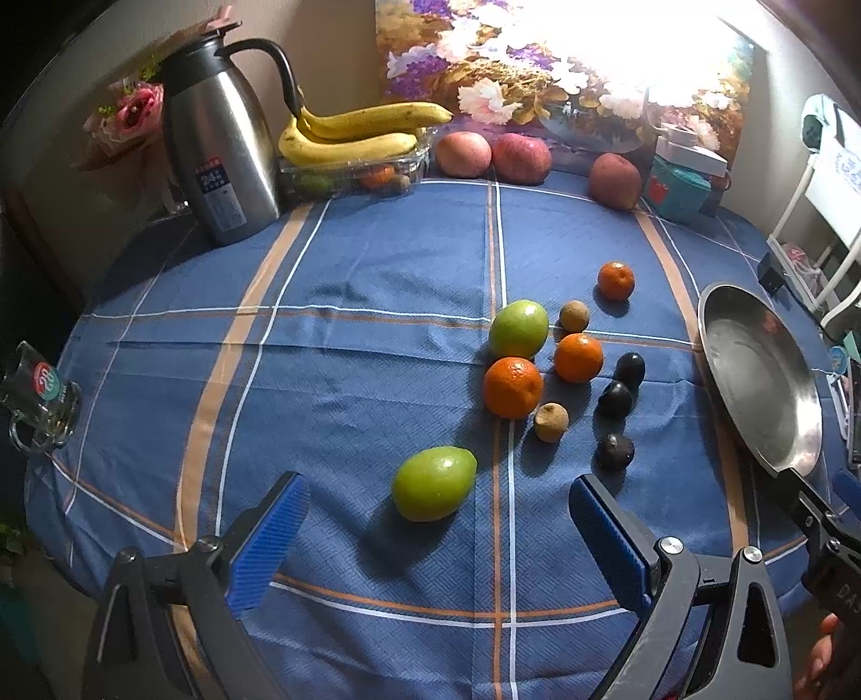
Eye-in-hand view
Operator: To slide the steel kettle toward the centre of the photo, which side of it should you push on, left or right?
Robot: Left.
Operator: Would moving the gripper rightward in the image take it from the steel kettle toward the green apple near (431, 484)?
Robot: Yes.
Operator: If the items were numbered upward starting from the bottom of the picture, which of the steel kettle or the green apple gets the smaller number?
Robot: The green apple.
